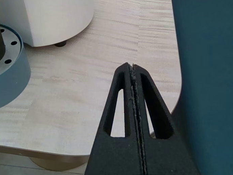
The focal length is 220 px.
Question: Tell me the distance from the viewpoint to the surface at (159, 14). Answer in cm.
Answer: 43.6 centimeters

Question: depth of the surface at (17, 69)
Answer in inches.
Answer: 10.3 inches

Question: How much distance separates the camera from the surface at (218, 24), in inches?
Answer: 36.6 inches

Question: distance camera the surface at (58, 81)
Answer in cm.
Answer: 30.3 centimeters

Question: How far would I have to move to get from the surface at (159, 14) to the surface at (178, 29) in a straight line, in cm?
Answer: 49.8 centimeters

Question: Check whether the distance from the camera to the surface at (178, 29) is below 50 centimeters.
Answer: No

